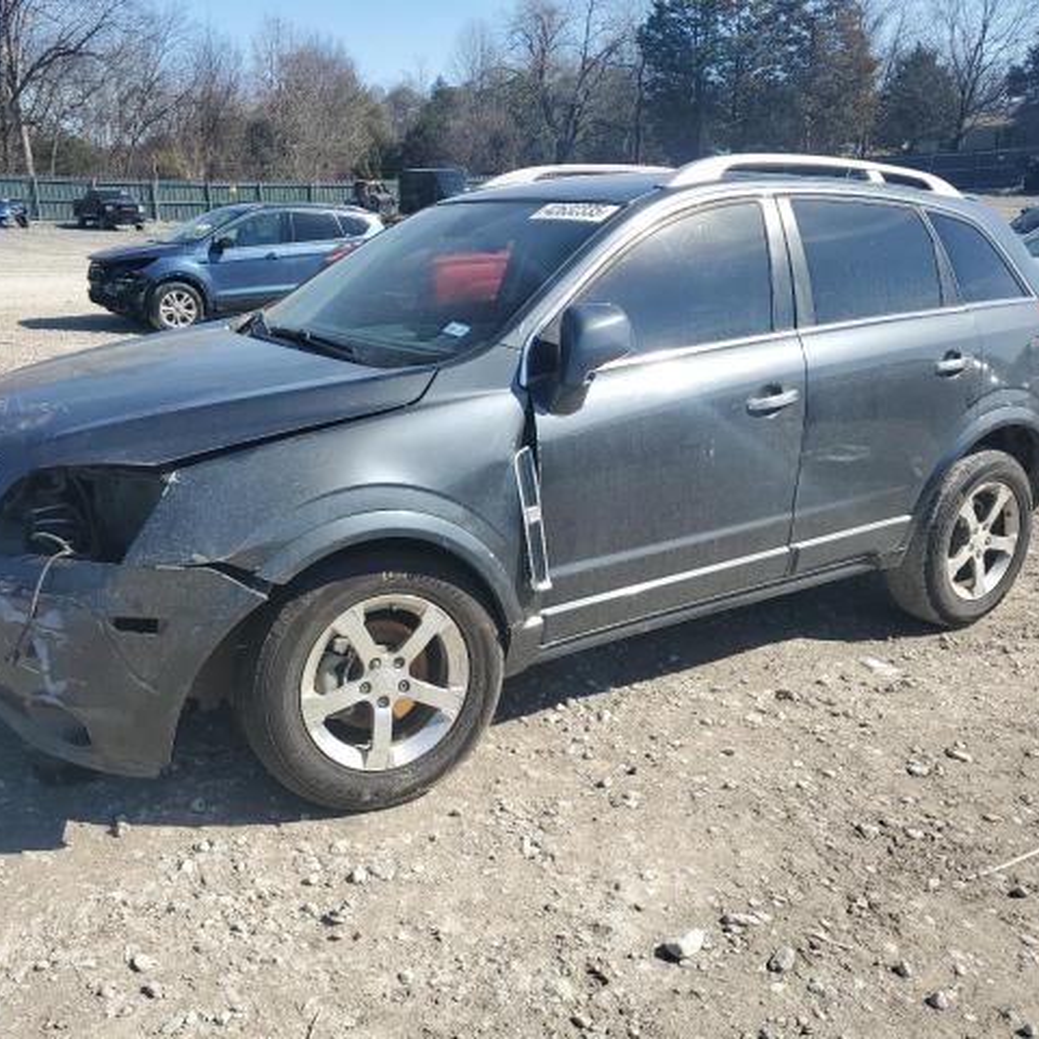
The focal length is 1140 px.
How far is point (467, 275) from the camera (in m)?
3.95
